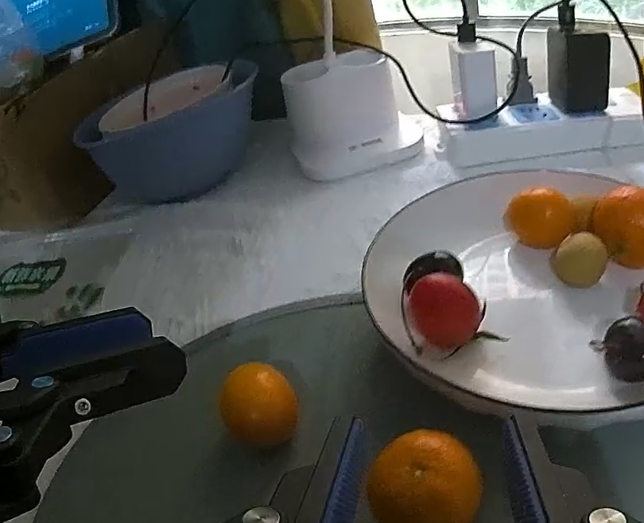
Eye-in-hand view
distance from camera to point (56, 488)? Give it in metres. Roughly is fine. Use a full sentence.
Point (56, 488) sits 0.20 m from the camera.
What is the distance between point (274, 56) and point (583, 267), measured point to point? Give it in metres. Roughly is fine. Use a full sentence.
The direct distance between point (274, 56) and point (583, 267) works out to 0.36 m.
Camera distance of point (274, 56)? Give it in metres. Roughly is fine. Use a full sentence.
From the lens, point (274, 56) is about 0.45 m away.
i need the depth for point (583, 267)
Give it in metres. Roughly is fine. Use a full sentence.
Along the camera's viewing axis, point (583, 267) is 0.20 m out.
From the camera, how far is point (437, 180)? Give it in metres. Roughly is fine. Use a full sentence.
In this image, the depth of point (437, 180) is roughly 0.34 m.
